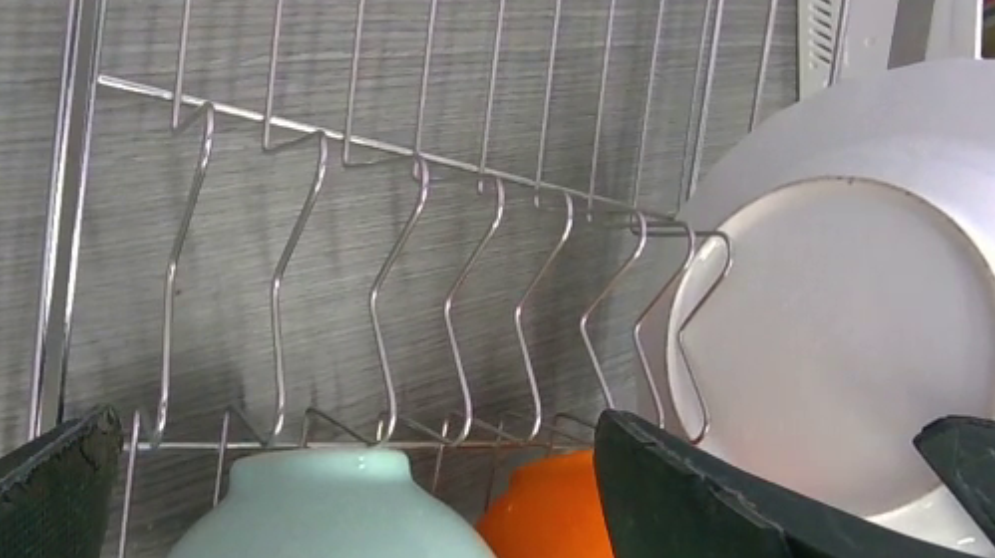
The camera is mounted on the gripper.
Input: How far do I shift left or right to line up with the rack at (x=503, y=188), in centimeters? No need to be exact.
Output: Right 6 cm.
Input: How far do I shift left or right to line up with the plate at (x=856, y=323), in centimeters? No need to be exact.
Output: Right 15 cm.
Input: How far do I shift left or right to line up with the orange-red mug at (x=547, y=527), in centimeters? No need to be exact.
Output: Right 5 cm.
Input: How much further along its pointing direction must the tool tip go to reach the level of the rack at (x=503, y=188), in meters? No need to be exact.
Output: About 0.18 m.
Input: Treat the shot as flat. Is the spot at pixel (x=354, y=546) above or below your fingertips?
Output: Below.
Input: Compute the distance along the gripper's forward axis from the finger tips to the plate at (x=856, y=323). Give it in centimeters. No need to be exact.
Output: About 8 cm.
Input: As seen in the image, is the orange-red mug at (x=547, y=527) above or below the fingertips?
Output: Below.
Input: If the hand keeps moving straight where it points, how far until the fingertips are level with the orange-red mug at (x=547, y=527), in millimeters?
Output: About 25 mm.
